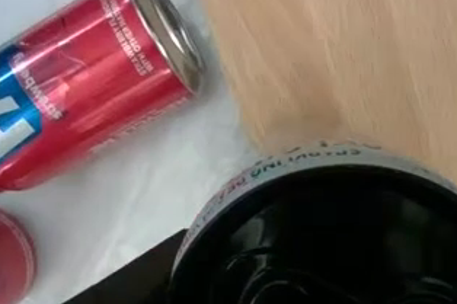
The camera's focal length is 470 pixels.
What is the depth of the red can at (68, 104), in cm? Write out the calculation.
Real size ≈ 5.8 cm
Endpoints: (25, 32), (95, 148)
Size in the image = √((95 - 25)² + (148 - 32)²) = 135 px
Distance from the camera = focal length · real size / size in the image = 470 · 5.8 / 135 = 20.2 cm
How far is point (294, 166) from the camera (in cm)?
7.5
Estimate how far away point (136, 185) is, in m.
0.272
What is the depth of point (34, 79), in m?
0.199
